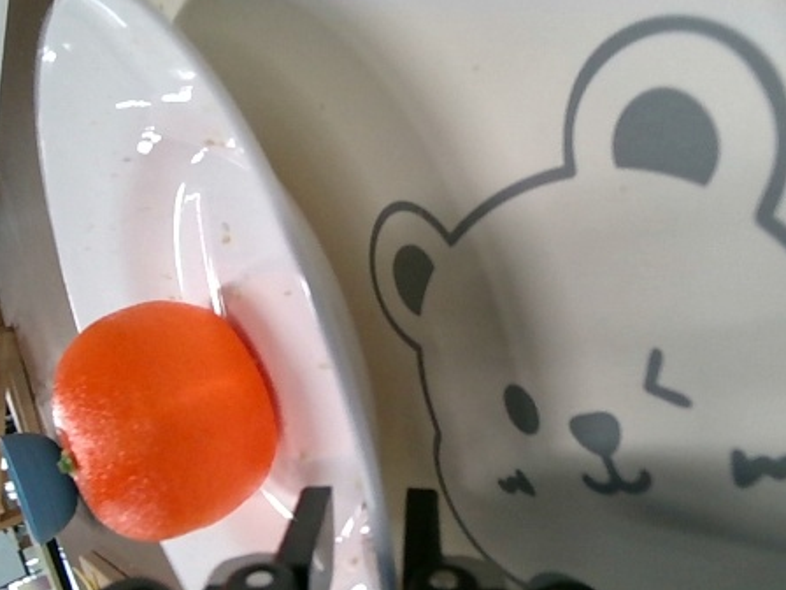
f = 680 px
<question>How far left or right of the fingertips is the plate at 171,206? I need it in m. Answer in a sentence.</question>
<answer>That's 0.073 m left.</answer>
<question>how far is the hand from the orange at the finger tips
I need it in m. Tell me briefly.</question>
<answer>roughly 0.072 m</answer>
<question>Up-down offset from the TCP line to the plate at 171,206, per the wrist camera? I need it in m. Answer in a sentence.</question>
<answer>Shift 0.078 m up to line up.</answer>
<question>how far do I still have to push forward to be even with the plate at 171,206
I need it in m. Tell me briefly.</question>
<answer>Roughly 0.083 m.</answer>
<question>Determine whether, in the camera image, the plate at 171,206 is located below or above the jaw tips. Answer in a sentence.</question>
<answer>The plate at 171,206 appears above the jaw tips in the camera image.</answer>
